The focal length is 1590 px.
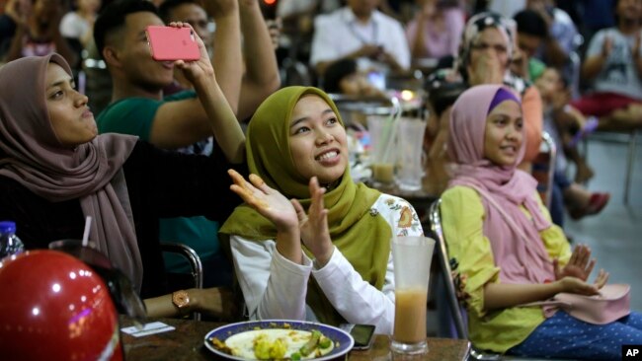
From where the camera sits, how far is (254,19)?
5040 millimetres

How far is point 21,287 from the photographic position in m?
2.31

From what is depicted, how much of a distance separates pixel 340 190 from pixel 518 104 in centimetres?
179

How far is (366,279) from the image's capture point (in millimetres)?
3868

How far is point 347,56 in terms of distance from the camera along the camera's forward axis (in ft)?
41.1

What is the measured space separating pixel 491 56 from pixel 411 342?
4.56m

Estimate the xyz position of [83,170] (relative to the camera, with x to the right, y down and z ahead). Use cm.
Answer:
(-58, -3, 390)

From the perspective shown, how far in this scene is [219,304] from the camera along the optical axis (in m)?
3.93

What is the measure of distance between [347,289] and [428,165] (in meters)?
3.04

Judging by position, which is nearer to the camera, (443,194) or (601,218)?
(443,194)

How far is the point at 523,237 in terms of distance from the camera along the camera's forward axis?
5.16 m

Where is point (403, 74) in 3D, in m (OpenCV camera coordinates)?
(0.64, -0.83, 12.39)

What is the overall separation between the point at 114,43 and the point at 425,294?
9.05 feet

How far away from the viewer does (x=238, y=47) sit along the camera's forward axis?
480 centimetres

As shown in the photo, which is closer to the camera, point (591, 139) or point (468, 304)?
point (468, 304)

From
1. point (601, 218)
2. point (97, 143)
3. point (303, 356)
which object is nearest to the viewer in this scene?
point (303, 356)

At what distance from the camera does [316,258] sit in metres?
3.49

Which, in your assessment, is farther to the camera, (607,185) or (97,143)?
(607,185)

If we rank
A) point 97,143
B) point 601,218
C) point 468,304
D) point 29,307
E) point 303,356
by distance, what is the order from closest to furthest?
point 29,307 < point 303,356 < point 97,143 < point 468,304 < point 601,218

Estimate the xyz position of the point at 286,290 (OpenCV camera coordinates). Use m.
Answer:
(-0.07, 0.24, 3.47)

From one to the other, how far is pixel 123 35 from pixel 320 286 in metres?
2.29

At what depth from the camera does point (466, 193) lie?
508 centimetres

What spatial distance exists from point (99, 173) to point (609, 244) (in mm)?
6810
